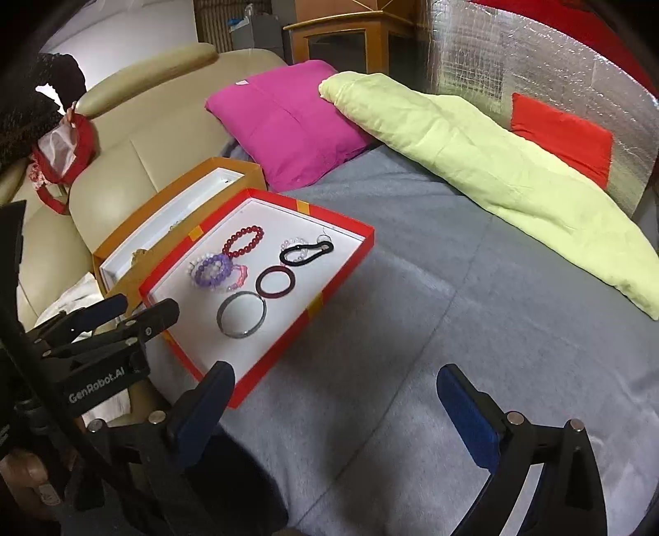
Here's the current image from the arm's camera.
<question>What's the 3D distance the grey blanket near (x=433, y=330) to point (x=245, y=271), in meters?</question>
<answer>roughly 0.241 m</answer>
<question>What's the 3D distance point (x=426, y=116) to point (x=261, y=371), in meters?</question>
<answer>roughly 0.474 m</answer>
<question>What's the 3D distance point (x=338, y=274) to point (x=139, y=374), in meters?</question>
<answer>roughly 0.217 m</answer>
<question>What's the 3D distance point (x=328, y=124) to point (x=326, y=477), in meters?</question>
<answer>roughly 0.565 m</answer>
